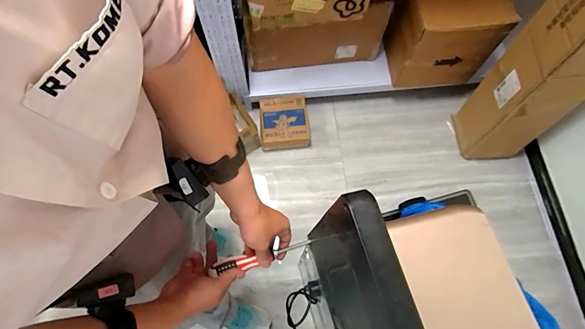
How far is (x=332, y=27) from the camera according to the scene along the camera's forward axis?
1367 millimetres

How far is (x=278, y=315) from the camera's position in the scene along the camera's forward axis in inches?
52.37

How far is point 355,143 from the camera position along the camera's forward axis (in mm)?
1538

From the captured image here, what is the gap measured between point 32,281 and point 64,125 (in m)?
0.11

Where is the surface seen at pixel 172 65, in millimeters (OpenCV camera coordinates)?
(-129, -105, 367)

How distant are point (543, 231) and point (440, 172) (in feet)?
1.76

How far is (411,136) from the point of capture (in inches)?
61.71

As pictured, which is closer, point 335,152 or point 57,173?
point 57,173

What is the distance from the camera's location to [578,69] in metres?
0.95

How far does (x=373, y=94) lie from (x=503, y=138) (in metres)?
0.55

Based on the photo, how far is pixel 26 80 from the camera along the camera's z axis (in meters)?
0.19

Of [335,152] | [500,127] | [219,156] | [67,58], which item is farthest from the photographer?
[335,152]

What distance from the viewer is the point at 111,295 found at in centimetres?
44.7

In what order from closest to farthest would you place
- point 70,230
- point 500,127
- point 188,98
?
point 70,230, point 188,98, point 500,127

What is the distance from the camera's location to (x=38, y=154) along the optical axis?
0.675ft

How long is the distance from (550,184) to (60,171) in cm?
167.0

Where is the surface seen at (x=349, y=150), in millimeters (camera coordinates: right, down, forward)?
(247, -60, 1518)

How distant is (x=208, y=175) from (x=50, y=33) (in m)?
0.30

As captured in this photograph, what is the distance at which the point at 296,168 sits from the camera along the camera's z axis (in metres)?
1.50

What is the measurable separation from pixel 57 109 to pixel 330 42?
4.366 feet

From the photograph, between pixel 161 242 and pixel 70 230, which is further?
pixel 161 242

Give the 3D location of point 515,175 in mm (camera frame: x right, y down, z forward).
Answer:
(978, 48, 1534)
